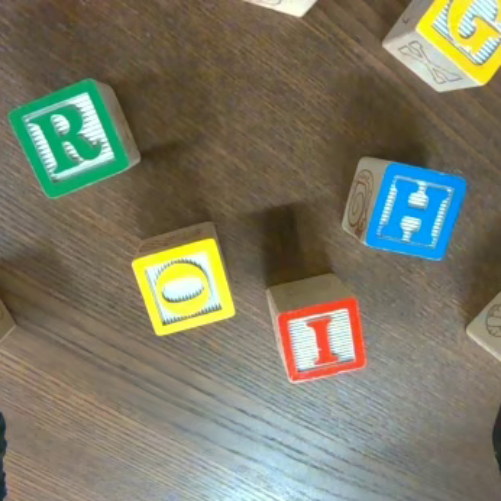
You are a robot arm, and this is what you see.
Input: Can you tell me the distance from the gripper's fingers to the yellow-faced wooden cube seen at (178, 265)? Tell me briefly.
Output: Measured from the fingertips, the yellow-faced wooden cube seen at (178, 265) is 77 mm away.
